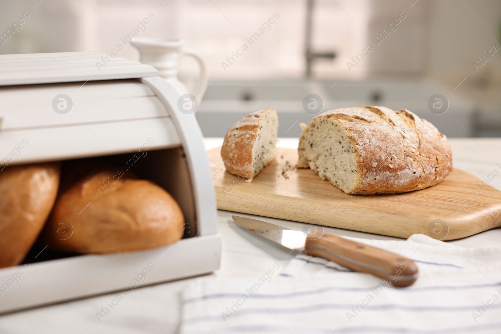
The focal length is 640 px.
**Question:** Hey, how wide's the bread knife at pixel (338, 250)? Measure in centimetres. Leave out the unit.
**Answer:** 2.7

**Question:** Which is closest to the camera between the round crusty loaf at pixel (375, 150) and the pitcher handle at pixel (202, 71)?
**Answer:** round crusty loaf

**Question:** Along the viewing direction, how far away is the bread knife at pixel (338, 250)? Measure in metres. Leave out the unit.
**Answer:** 0.681

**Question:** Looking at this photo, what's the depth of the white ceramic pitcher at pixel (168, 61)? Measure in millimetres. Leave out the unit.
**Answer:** 904

